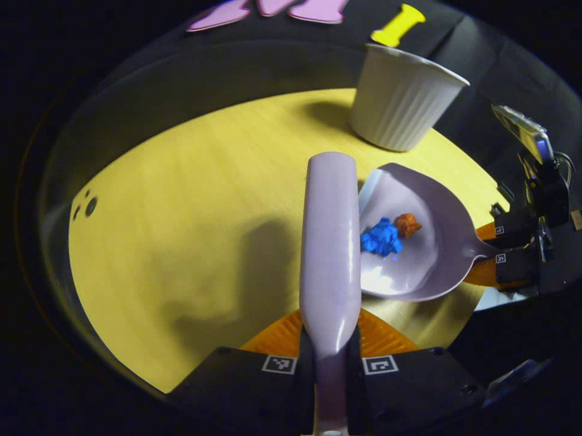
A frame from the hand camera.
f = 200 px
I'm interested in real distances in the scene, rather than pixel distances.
est. distance the spot at pixel (165, 242) to the spot at pixel (299, 142): 9.1 in
distance the spot at pixel (227, 242) to the small purple broom seen at (331, 243): 5.1 in
